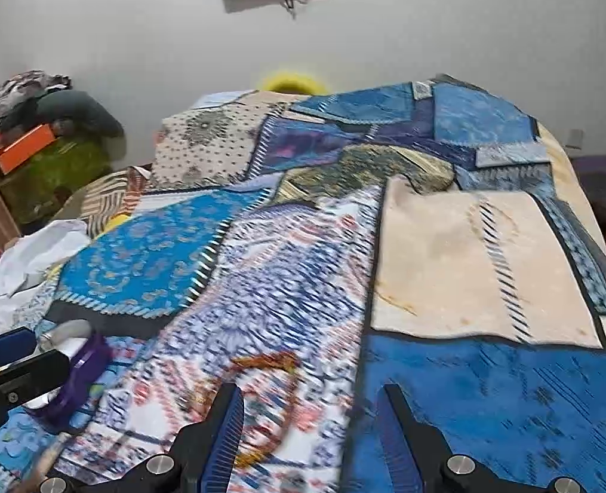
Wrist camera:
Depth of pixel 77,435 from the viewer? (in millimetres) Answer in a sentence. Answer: The depth of pixel 77,435 is 181 mm.
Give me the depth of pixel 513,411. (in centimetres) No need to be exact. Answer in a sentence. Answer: Pixel 513,411 lies at roughly 15 cm from the camera.
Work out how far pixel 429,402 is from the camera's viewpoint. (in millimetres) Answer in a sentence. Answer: Pixel 429,402 appears at a camera distance of 166 mm.
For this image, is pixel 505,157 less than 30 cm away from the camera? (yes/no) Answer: No
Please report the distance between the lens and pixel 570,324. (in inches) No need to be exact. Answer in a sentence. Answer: Pixel 570,324 sits 8 in from the camera.
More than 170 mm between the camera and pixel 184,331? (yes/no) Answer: Yes
